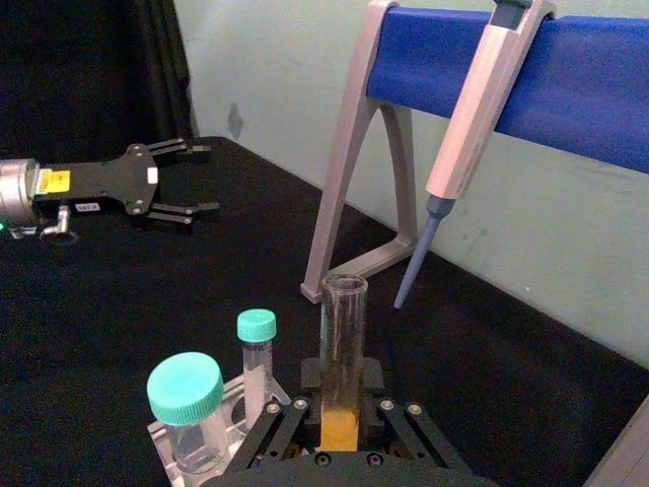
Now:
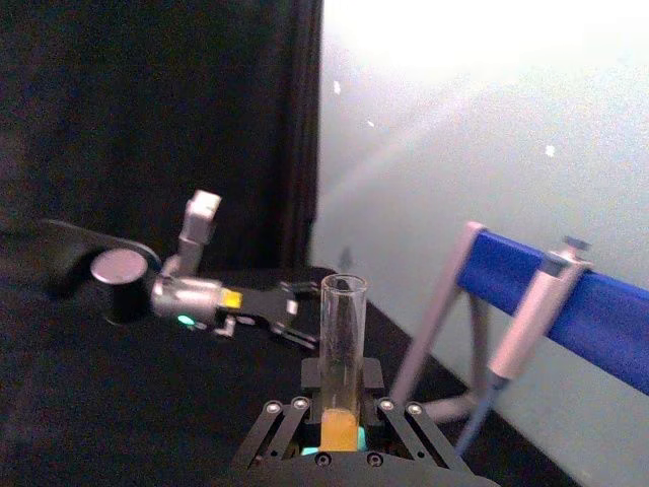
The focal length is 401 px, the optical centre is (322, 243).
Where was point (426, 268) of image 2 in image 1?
[328, 104]
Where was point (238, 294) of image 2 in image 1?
[65, 173]
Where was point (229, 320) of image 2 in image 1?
[62, 211]
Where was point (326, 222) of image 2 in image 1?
[200, 79]
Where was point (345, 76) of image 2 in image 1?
out of view
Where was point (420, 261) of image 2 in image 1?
[319, 96]
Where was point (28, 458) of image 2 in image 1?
out of view
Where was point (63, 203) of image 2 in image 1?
out of view
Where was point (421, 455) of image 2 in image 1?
on the gripper
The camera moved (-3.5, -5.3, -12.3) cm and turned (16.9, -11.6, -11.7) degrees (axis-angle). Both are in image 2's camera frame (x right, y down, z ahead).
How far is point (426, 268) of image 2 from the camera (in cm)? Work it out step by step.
In image 1: (328, 104)
Lens distortion: small
With the camera's turn undone = (328, 104) rotated by (-16.9, 11.6, 11.7) degrees = (424, 237)
Shift in y = 237 - 268 = -31 px
Pixels from centre = 237 - 243 = -6 px
Depth = (focal length * move down - pixels from centre * move ahead) / shift = (401 * (-5.3) - (-6) * (-12.3)) / (-31) = (-2125.3 - 73.8) / (-31) = -2199.1 / (-31) = 70.9 cm
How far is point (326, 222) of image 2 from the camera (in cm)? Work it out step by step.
In image 1: (200, 79)
Lens distortion: small
With the camera's turn undone = (200, 79) rotated by (-16.9, 11.6, 11.7) degrees = (311, 197)
Shift in y = 197 - 222 = -25 px
Pixels from centre = 197 - 243 = -46 px
Depth = (focal length * move down - pixels from centre * move ahead) / shift = (401 * (-5.3) - (-46) * (-12.3)) / (-25) = (-2125.3 - 565.8) / (-25) = -2691.1 / (-25) = 107.6 cm
